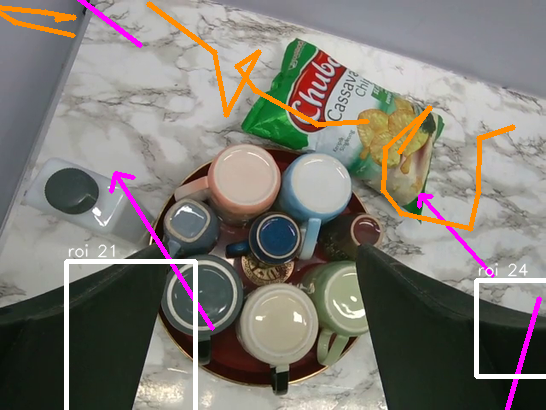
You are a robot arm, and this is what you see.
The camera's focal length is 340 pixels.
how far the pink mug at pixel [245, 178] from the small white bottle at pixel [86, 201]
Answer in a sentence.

The segment joining the pink mug at pixel [245, 178] and the small white bottle at pixel [86, 201] has a length of 16.4 cm.

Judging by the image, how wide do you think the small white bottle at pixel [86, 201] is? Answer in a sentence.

The estimated width of the small white bottle at pixel [86, 201] is 4.5 cm.

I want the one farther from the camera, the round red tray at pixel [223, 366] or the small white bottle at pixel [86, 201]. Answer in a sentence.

Ranking the round red tray at pixel [223, 366] and the small white bottle at pixel [86, 201] by depth, the farther comes out as the round red tray.

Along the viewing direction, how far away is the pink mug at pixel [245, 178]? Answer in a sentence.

The estimated depth of the pink mug at pixel [245, 178] from the camera is 37.5 cm.

